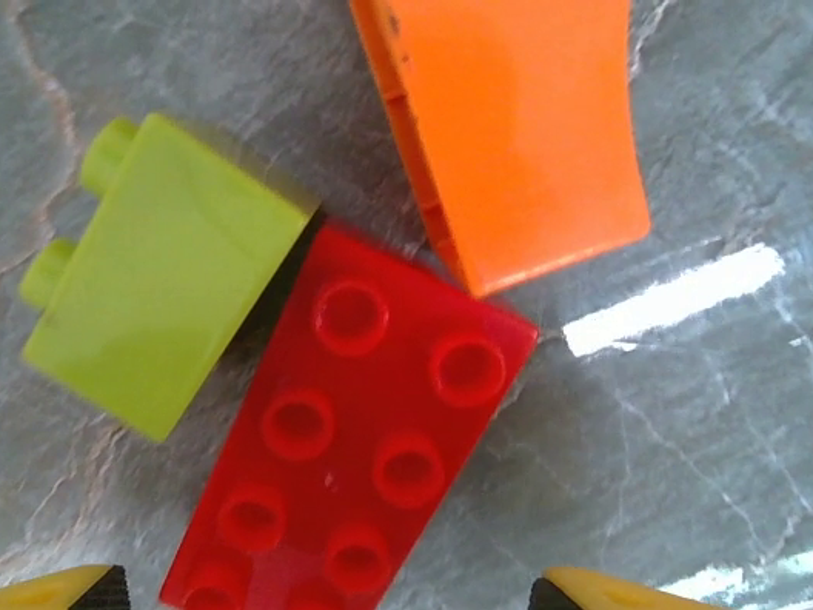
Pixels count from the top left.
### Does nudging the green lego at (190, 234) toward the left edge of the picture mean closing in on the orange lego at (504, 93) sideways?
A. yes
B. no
B

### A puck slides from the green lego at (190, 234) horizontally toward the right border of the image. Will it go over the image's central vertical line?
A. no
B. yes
B

